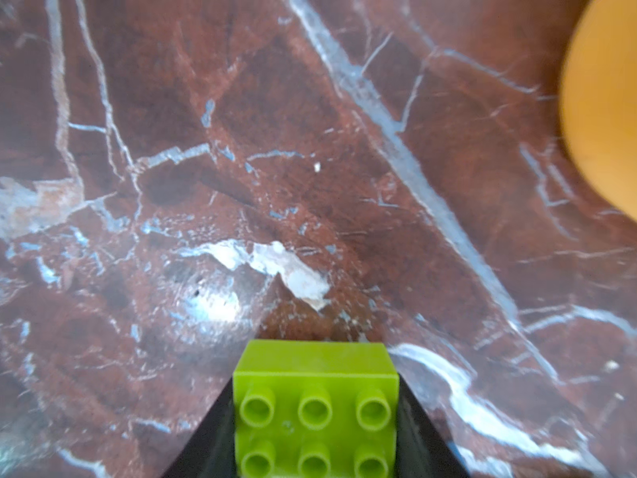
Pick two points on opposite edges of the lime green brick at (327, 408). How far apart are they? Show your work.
Actual size ≈ 4.8 cm
Opposite edges: (235, 408), (396, 408)
Size in pixels = 396 − 235 = 161 px
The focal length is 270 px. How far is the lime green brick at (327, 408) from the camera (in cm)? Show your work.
Distance from the camera = focal length × actual size / size in pixels = 270 × 4.8 / 161 = 8.0 cm
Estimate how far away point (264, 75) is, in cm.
8.8
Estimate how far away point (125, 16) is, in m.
0.09
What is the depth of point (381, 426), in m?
0.08
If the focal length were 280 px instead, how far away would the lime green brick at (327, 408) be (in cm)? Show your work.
Distance from the camera = focal length × actual size / size in pixels = 280 × 4.8 / 161 = 8.3 cm
